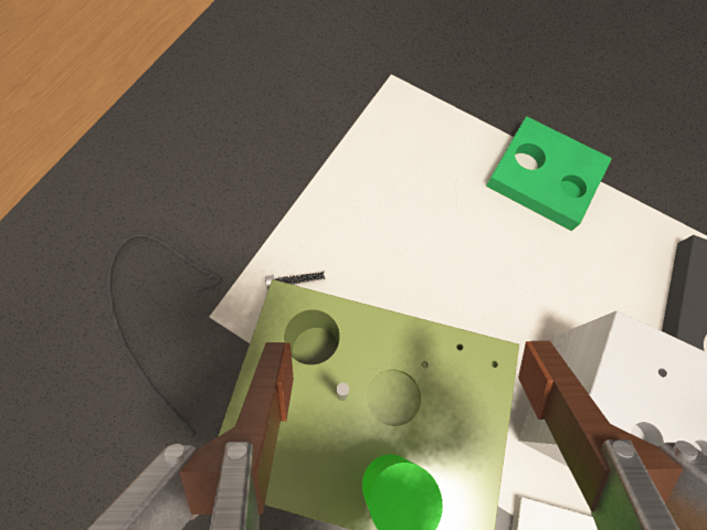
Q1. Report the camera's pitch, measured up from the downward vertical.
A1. About 20°.

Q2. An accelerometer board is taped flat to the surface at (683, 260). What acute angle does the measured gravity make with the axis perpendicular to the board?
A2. About 90°.

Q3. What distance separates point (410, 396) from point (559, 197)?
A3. About 21 centimeters.

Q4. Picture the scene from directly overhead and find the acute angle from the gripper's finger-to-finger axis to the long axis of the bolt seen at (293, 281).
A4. About 9°.

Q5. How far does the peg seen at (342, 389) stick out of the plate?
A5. About 5 centimeters.

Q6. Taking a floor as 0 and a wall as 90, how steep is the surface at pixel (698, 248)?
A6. About 0°.

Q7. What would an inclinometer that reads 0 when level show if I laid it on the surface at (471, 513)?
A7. About 0°.

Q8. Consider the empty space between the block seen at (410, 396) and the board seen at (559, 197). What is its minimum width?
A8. About 13 centimeters.

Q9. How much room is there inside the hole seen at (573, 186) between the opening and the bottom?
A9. About 1 centimeter.

